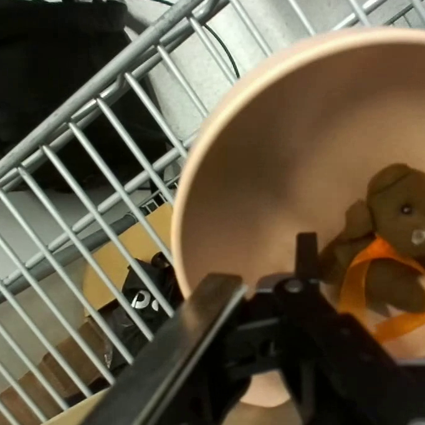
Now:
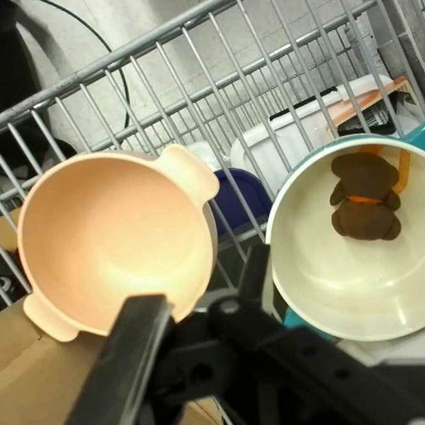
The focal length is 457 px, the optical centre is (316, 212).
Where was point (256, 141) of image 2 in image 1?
hidden
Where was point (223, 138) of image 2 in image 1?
hidden
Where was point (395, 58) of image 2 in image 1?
out of view
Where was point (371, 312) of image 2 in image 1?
out of view
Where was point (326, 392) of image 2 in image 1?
on the gripper
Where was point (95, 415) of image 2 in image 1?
on the gripper
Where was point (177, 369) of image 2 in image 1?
on the gripper
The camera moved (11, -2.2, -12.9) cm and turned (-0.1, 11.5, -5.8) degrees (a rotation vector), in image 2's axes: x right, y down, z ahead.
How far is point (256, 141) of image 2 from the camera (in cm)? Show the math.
Match in image 1: hidden, so can't triangulate
Depth by eye ~ 71.6 cm
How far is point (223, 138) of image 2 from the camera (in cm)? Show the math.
Match in image 1: hidden, so can't triangulate
Depth by eye ~ 97.2 cm
